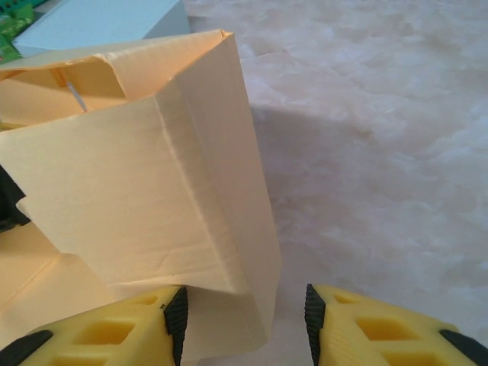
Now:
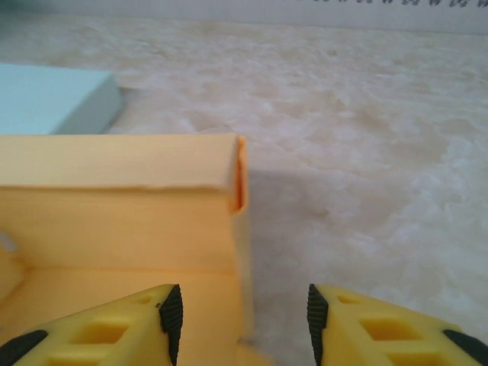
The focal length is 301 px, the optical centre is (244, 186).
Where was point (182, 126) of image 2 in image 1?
[243, 51]
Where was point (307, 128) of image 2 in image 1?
[366, 53]
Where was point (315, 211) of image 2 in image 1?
[359, 130]
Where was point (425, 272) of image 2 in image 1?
[462, 191]
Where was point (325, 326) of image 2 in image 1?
on the gripper
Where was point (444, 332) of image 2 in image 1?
on the gripper
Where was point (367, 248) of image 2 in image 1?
[405, 165]
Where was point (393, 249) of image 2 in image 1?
[432, 169]
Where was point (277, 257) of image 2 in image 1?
[316, 166]
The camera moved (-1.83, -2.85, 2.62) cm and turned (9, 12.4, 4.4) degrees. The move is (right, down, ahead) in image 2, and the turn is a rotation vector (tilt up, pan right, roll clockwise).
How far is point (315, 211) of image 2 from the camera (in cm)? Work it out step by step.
In image 1: (359, 130)
Lens distortion: small
With the camera's turn undone = (359, 130) rotated by (-9, -12.4, -4.4) degrees = (285, 174)
Parallax in y = 174 - 211 = -37 px
Pixels from centre = 174 - 186 = -12 px
Depth = (focal length × move down - pixels from centre × move ahead) / parallax = (301 × (-2.85) - (-12) × 2.62) / (-37) = (-857.85 - (-31.44)) / (-37) = -826.41 / (-37) = 22.3 cm
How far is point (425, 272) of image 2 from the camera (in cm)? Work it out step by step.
In image 1: (462, 191)
Lens distortion: small
With the camera's turn undone = (462, 191) rotated by (-9, -12.4, -4.4) degrees = (378, 223)
Parallax in y = 223 - 272 = -49 px
Pixels from centre = 223 - 186 = 37 px
Depth = (focal length × move down - pixels from centre × move ahead) / parallax = (301 × (-2.85) - 37 × 2.62) / (-49) = (-857.85 - 96.94) / (-49) = -954.79 / (-49) = 19.5 cm
